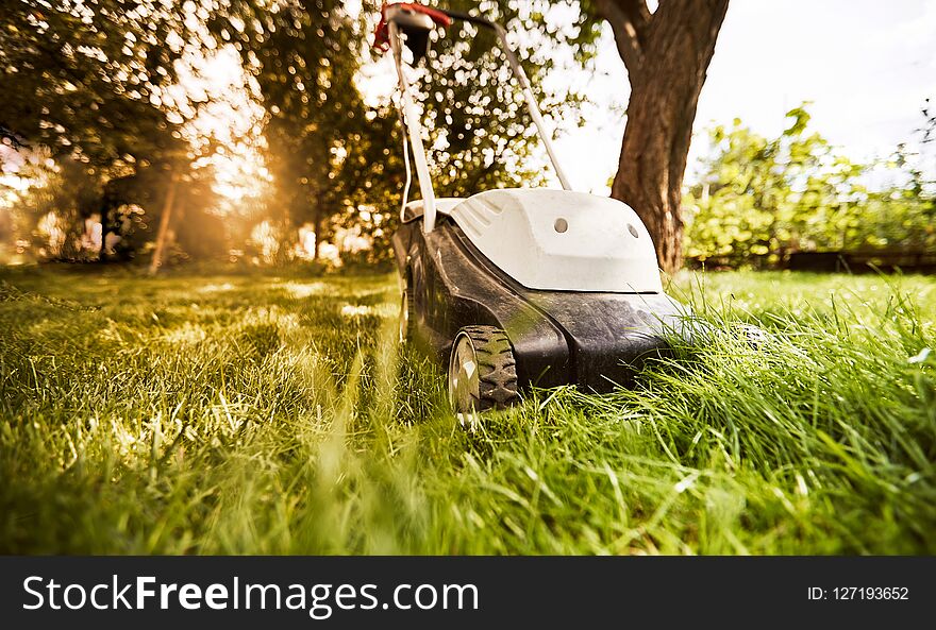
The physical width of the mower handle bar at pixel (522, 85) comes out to 2.5 cm.
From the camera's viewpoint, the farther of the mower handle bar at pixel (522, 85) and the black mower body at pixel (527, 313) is the mower handle bar.
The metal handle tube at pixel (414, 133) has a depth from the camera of 137.3 cm.
